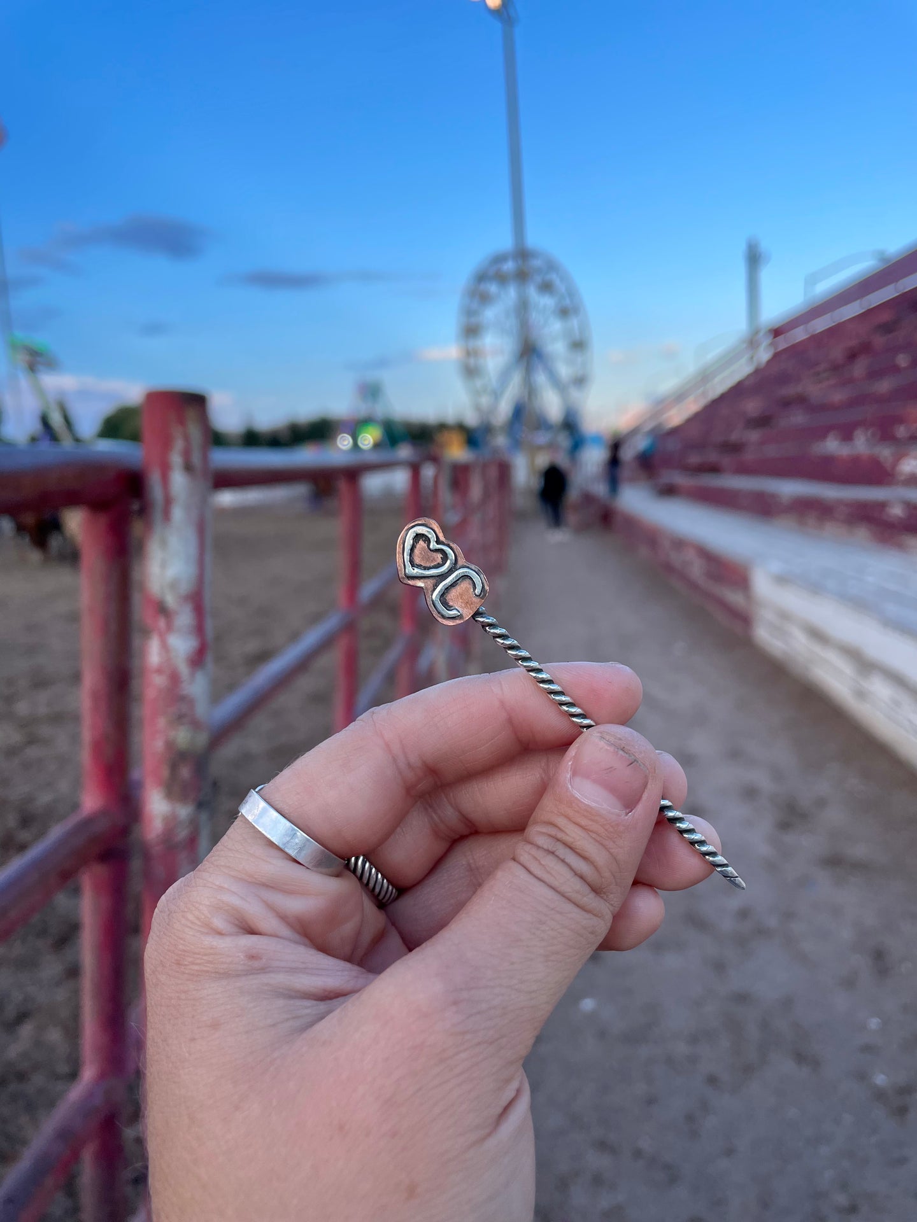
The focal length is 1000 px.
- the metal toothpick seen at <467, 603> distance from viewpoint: 0.170 m.
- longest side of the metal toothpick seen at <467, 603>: 0.084 m.
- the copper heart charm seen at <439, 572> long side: 0.019 m.
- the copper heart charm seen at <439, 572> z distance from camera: 0.170 m.
